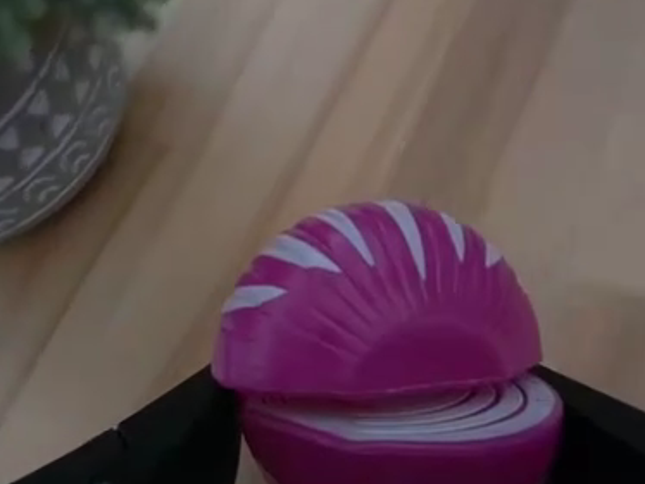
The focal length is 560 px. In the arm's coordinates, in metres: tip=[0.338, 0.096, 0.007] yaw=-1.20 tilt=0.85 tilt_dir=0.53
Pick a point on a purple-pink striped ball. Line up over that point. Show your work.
Purple-pink striped ball: at (378, 364)
Going straight down, the gripper lands at: (372, 388)
Error right in the picture ≈ 0.004 m
Error up in the picture ≈ -0.007 m (measured in the arm's xy plane; from this camera angle, the point appears above the landing spot)
Picture right, in the arm's axes = (cos(yaw), sin(yaw)) = (cos(-1.20), sin(-1.20)) = (0.362, -0.932)
Picture up, in the arm's axes = (-sin(yaw), cos(yaw)) = (0.932, 0.362)
Move = error right × picture right + error up × picture up = 0.004 × (0.362, -0.932) + (-0.007) × (0.932, 0.362) = (-0.005, -0.006) m
New position = tip + move = (0.338, 0.096) + (-0.005, -0.006) = (0.333, 0.090) m
Length of the move = √((-0.005)² + (-0.006)²) = 0.008 m
Already lined up (within 0.02 m)? 0.008 < 0.02, so yes
